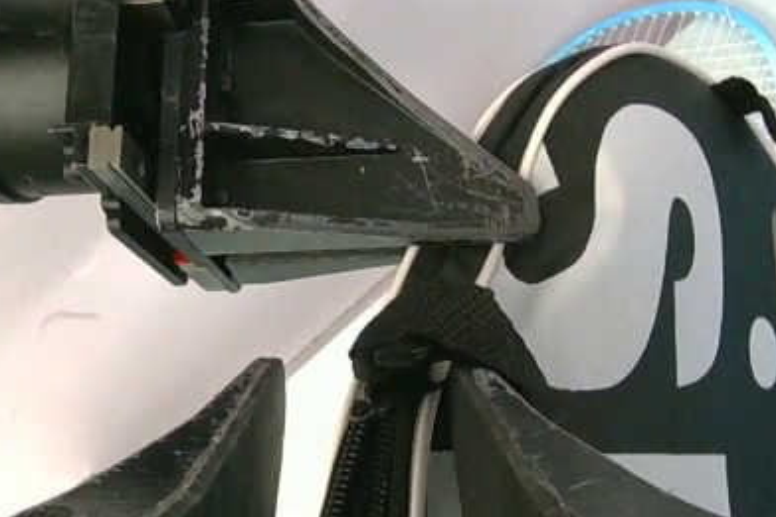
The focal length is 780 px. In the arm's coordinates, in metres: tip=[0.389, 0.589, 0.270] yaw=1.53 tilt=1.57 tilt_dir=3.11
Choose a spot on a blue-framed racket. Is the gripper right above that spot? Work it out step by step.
Blue-framed racket: pixel (717, 38)
Where the gripper would land: (392, 392)
Error right in the picture ≈ 0.085 m
Error up in the picture ≈ 0.310 m
Picture right, in the arm's axes = (cos(yaw), sin(yaw)) = (cos(1.53), sin(1.53)) = (0.041, 0.999)
Picture up, in the arm's axes = (-sin(yaw), cos(yaw)) = (-0.999, 0.041)
Move = error right · picture right + error up · picture up = 0.085 · (0.041, 0.999) + 0.310 · (-0.999, 0.041) = (-0.306, 0.098) m
Goal = tip + move = (0.389, 0.589) + (-0.306, 0.098) = (0.083, 0.687) m
Distance to move = √((-0.306)² + 0.098²) = 0.321 m
Lined up (within 0.02 m)? 0.321 ≥ 0.02, so no
